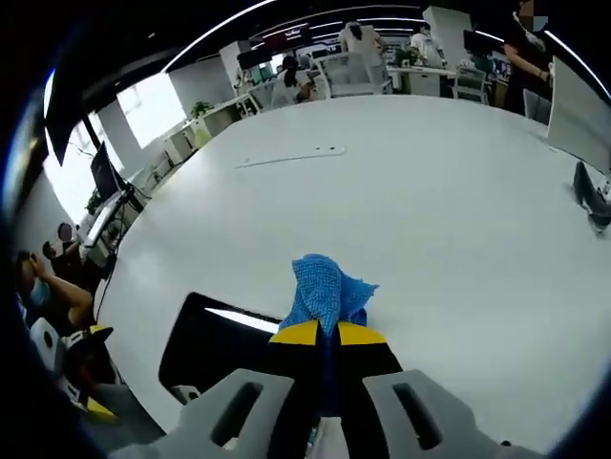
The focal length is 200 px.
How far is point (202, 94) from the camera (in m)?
3.51
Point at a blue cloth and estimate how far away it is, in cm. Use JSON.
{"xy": [329, 296], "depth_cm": 10.8}
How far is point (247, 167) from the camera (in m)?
0.48
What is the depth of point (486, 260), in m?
0.18
